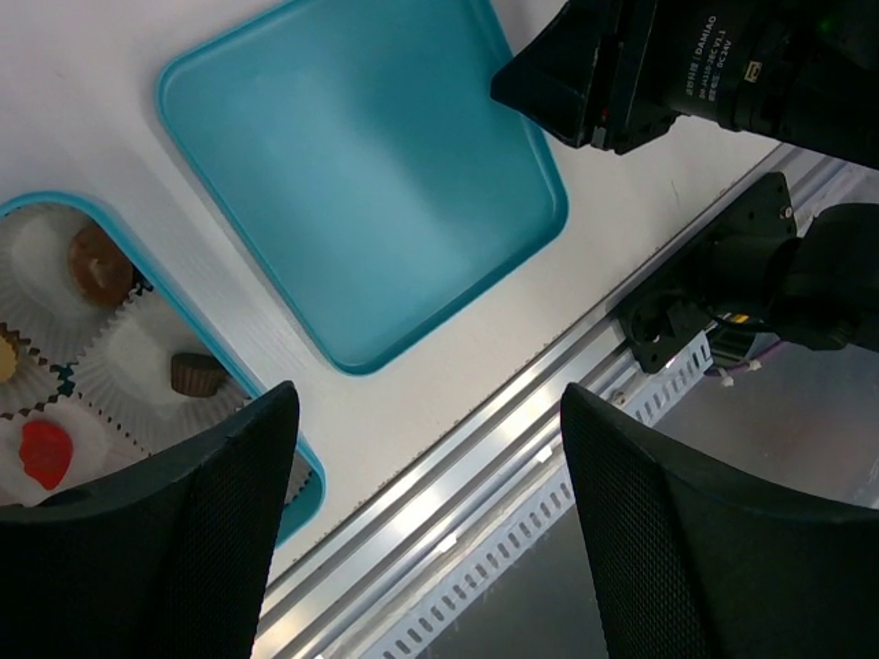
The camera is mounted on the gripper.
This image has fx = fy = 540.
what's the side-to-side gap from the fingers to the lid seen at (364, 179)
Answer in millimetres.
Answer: 37 millimetres to the left, roughly.
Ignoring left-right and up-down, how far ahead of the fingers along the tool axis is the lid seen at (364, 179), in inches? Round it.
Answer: Around 7 inches forward.
